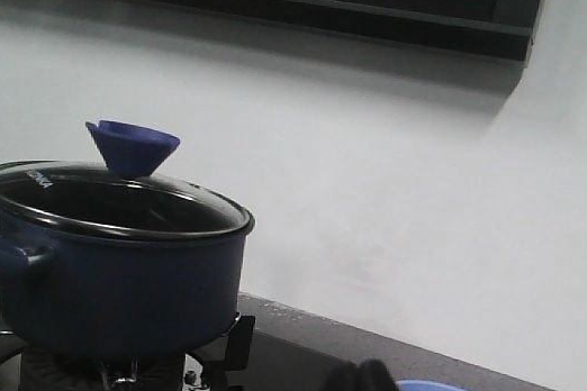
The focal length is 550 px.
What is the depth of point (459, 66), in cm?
54.8
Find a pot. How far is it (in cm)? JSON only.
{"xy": [120, 255], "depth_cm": 29.0}
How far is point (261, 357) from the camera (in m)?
0.506
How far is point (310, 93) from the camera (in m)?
0.597
